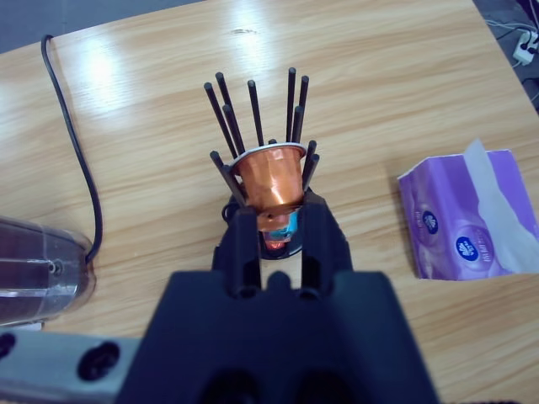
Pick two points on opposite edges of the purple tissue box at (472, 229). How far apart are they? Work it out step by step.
Actual size ≈ 11.9 cm
Edges: (457, 154), (483, 278)
Size in pixels = sqrt((483 - 457)^2 + (278 - 154)^2) = 127 px
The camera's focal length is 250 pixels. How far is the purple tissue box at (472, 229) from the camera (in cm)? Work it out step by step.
Depth = focal length * actual size / size in pixels = 250 * 11.9 / 127 = 23.4 cm
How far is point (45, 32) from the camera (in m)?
1.308
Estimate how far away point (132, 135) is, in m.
0.326
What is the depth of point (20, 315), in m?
0.209
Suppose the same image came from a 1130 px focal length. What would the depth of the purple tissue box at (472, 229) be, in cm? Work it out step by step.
Depth = focal length * actual size / size in pixels = 1130 * 11.9 / 127 = 105.9 cm
